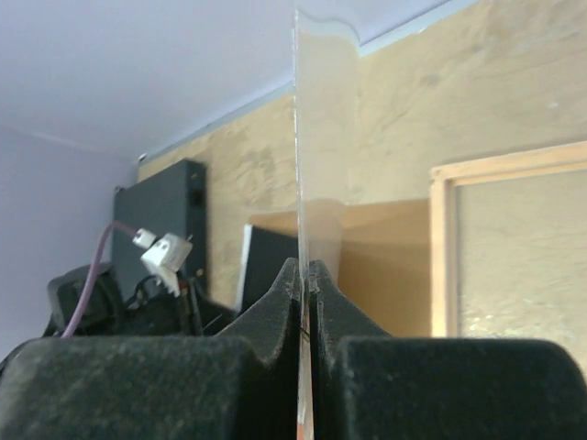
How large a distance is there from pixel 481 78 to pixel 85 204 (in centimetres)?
81.1

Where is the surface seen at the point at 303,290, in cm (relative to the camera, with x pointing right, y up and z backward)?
(0.3, -2.0, -11.1)

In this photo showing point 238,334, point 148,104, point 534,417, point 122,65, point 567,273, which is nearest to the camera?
point 534,417

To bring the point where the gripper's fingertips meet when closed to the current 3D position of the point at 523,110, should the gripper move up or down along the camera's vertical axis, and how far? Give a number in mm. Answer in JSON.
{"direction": "up", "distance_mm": 125}

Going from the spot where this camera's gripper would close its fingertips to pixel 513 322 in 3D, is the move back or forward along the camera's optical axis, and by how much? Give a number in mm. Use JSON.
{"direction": "forward", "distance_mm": 209}

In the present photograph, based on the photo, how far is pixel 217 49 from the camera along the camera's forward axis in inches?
22.16

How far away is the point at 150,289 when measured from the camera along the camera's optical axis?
55.1cm

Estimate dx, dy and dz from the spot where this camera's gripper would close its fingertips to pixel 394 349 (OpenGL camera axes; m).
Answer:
(0.004, 0.007, 0.116)

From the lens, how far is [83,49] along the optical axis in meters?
0.57

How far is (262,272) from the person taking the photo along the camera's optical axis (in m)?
0.59

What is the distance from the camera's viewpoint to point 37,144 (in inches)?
32.96

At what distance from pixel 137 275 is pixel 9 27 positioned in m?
0.43

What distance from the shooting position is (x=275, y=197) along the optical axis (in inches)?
23.72

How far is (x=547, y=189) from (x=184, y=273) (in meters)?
0.53

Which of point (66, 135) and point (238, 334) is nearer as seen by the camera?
point (238, 334)

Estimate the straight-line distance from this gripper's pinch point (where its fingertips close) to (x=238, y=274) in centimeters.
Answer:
49.7

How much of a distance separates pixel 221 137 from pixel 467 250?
48.2 centimetres

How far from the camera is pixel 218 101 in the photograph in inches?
27.56

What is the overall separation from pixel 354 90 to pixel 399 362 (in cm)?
53.5

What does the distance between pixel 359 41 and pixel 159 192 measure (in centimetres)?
44.7

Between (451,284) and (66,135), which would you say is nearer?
(451,284)

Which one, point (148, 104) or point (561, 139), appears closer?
point (561, 139)

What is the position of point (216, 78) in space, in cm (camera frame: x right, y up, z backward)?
(-11.9, 22.1, -63.0)

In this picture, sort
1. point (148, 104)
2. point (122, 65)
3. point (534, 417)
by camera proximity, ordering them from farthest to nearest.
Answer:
point (148, 104) > point (122, 65) > point (534, 417)

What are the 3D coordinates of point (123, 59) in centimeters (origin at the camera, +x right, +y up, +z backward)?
(-24.5, 23.3, -58.6)

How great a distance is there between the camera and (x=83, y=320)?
0.46 m

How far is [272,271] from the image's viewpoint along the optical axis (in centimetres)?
57.7
